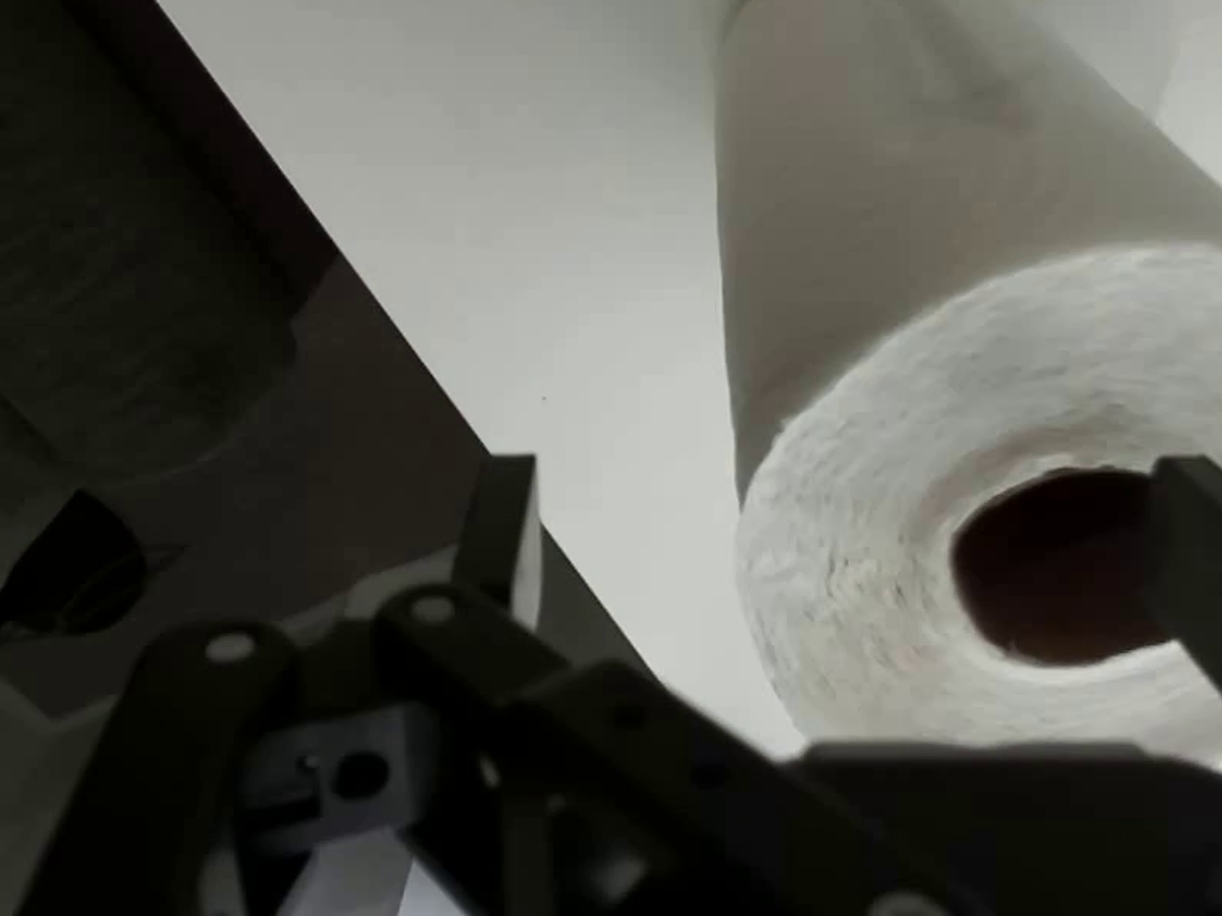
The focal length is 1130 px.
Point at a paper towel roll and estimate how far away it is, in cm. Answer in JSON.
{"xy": [1019, 311], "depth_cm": 16.6}
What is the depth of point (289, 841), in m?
0.112
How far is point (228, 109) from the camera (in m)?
1.090
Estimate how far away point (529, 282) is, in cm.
49.3
